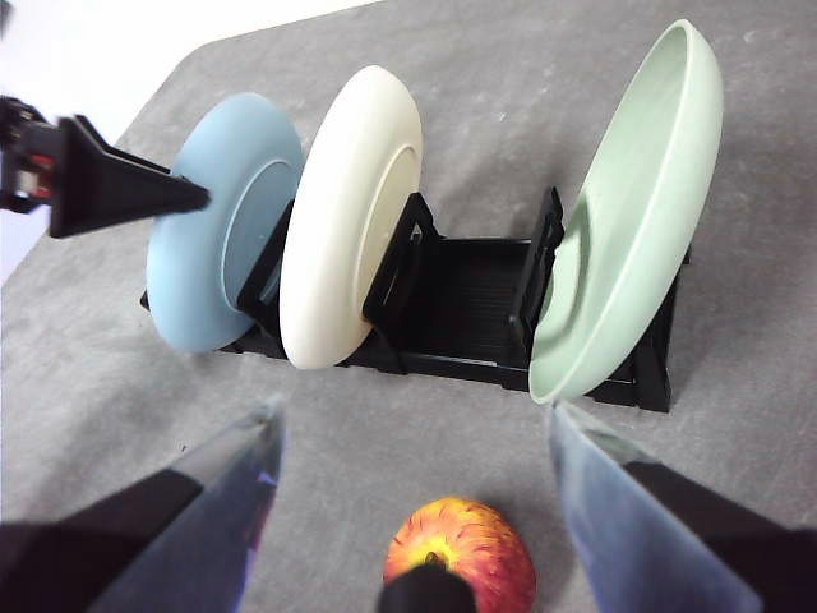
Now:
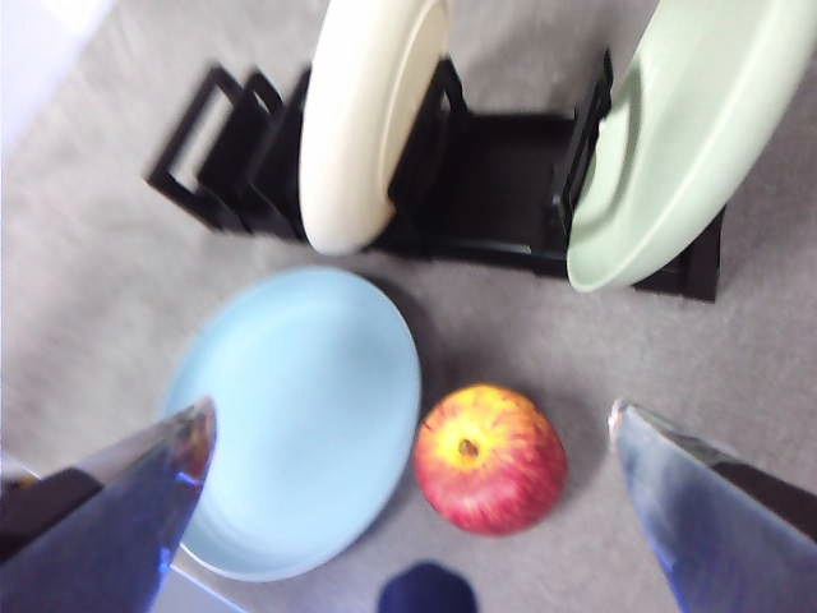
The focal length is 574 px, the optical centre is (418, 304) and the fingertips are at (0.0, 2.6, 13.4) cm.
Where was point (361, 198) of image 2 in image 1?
[336, 318]
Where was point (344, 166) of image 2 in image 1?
[318, 291]
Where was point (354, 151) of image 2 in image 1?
[328, 278]
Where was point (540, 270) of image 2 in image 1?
[507, 381]
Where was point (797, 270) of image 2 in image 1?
[740, 381]
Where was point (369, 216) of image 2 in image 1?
[344, 334]
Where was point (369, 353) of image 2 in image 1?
[348, 466]
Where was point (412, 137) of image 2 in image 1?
[385, 262]
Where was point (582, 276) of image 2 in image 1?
[541, 388]
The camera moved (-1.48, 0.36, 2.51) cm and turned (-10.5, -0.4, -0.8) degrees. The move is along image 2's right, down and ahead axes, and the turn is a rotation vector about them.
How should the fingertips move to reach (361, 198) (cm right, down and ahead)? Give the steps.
Match in image 1: (336, 318)
Lens distortion: small
Corrected for the turn = (336, 318) rotated by (10.5, 0.4, 0.8) degrees = (340, 211)
Shift in x = 340 - 361 = -21 px
Pixels from centre = 340 - 418 = -78 px
Depth = (focal length * move right - pixels from centre * move ahead) / shift = (574 * (-1.48) - (-78) * 2.51) / (-21) = (-849.52 - (-195.78)) / (-21) = -653.74 / (-21) = 31.1 cm
Right of the camera = (x - centre x) * depth / focal length = (361 - 418) * 31.1 / 574 = -3.1 cm
Down from the camera = (y - centre y) * depth / focal length = (198 - 304) * 31.1 / 574 = -5.7 cm
From the fingertips = (right, down, depth) - fingertips = (-3.1, -5.7, 31.1) - (0.0, 2.6, 13.4) = (-3.1, -8.3, 17.7) cm
Between the fingers? no
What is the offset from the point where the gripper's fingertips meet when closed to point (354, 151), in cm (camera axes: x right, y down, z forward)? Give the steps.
Match in image 1: (328, 278)
Lens distortion: small
Corrected for the turn = (328, 278) rotated by (10.5, 0.4, 0.8) degrees = (331, 169)
Shift in x = 331 - 354 = -23 px
Pixels from centre = 331 - 418 = -87 px
Depth = (focal length * move right - pixels from centre * move ahead) / shift = (574 * (-1.48) - (-87) * 2.51) / (-23) = (-849.52 - (-218.37)) / (-23) = -631.15 / (-23) = 27.4 cm
Right of the camera = (x - centre x) * depth / focal length = (354 - 418) * 27.4 / 574 = -3.1 cm
Down from the camera = (y - centre y) * depth / focal length = (151 - 304) * 27.4 / 574 = -7.3 cm
From the fingertips = (right, down, depth) - fingertips = (-3.1, -7.3, 27.4) - (0.0, 2.6, 13.4) = (-3.1, -9.9, 14.0) cm
Between the fingers? no
